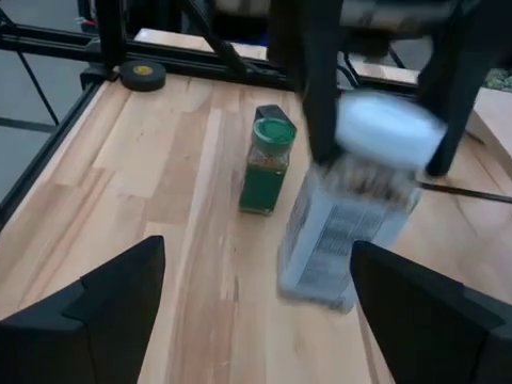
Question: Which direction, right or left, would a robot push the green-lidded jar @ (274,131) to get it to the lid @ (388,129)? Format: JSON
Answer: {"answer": "right"}

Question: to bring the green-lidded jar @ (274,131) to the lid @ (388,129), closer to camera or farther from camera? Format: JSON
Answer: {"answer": "closer"}

